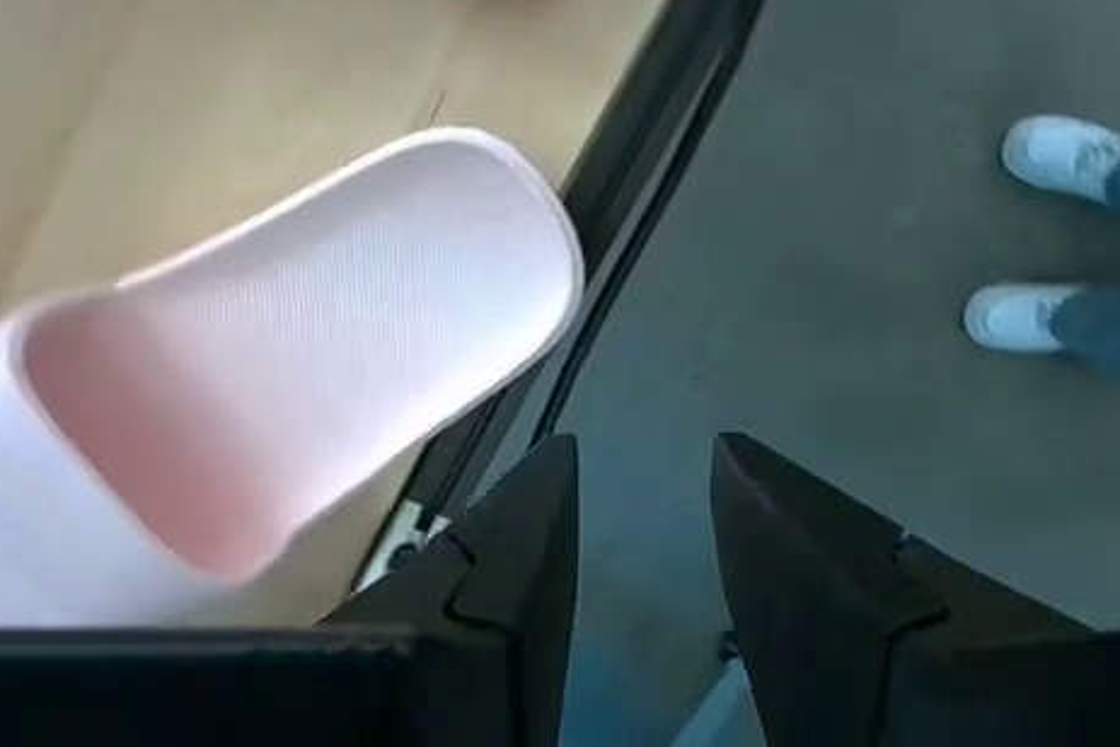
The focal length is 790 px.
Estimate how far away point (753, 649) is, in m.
0.089
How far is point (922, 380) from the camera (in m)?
1.144
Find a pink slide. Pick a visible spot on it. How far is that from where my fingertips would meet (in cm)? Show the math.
Where the fingertips would meet: pixel (661, 475), depth ≈ 11.0 cm
Pink slide: pixel (81, 484), depth ≈ 21.6 cm
Forward = object depth - fingertip depth = 21.6 - 11.0 = 10.6 cm
Right of the fingertips ≈ -15.2 cm
Down from the fingertips ≈ 2.2 cm
Distance = √(forward² + right² + down²) = √(10.6² + (-15.2)² + 2.2²) = 18.7 cm
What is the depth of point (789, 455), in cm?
115.1
